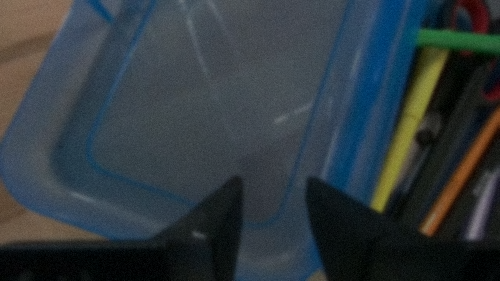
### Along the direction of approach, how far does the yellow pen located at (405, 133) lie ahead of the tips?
5.4 centimetres

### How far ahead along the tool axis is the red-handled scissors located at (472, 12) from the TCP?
10.4 centimetres

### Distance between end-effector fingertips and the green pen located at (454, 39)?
15.0 centimetres

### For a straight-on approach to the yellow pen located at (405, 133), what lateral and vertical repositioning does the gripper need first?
8.6 centimetres to the right, 0.7 centimetres up

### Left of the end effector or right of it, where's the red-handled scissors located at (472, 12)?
right

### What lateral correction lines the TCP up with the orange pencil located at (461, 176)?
12.9 centimetres to the right

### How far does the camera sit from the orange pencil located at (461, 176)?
16.6 centimetres

